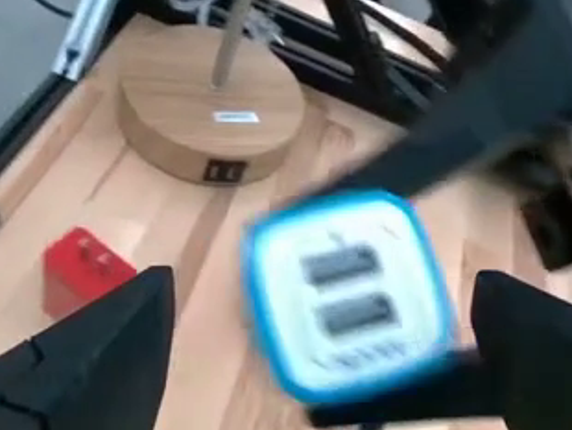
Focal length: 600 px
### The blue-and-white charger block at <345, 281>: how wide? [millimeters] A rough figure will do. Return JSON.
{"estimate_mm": 33}

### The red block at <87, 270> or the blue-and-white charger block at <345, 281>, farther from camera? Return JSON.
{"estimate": "red block"}

